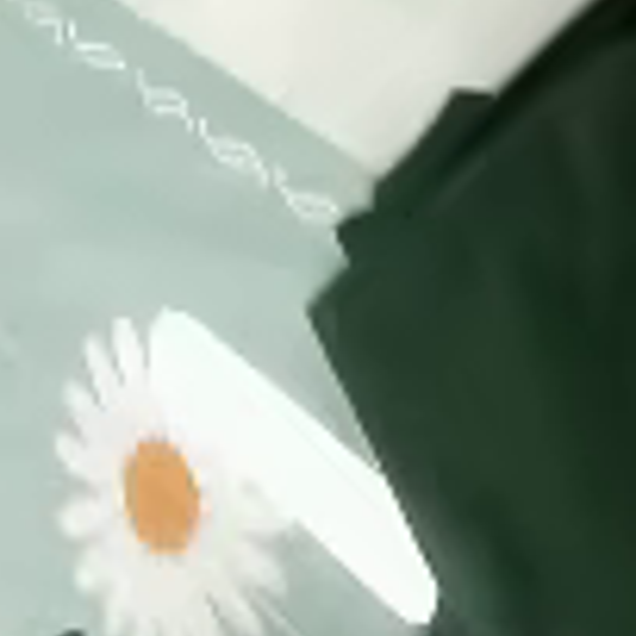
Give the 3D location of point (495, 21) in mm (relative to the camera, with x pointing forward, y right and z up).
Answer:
(335, 41, 68)

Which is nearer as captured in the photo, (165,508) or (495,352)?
(495,352)

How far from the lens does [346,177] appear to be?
14.88 inches

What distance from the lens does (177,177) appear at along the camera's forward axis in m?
0.43

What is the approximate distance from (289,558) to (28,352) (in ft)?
0.47

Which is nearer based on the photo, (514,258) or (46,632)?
(514,258)

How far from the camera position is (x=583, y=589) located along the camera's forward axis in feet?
1.07

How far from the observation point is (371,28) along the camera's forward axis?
0.36 metres

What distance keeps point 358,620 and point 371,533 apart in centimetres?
2.7

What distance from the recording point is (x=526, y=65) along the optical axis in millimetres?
326

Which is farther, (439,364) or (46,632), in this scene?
(46,632)

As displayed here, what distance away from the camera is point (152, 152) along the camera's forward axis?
0.44 metres

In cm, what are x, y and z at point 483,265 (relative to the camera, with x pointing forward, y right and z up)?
(33.5, 3.8, 1.2)

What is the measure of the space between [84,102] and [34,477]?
0.458ft

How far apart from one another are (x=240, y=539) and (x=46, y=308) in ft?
0.39

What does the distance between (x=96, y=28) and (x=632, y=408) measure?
0.23 metres

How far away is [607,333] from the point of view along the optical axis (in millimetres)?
312

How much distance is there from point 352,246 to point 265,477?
8.4cm

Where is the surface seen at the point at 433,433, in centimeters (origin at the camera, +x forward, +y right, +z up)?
(35.5, 2.9, -2.9)

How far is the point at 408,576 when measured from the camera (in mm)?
380

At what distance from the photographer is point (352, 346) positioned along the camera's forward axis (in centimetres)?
37.1
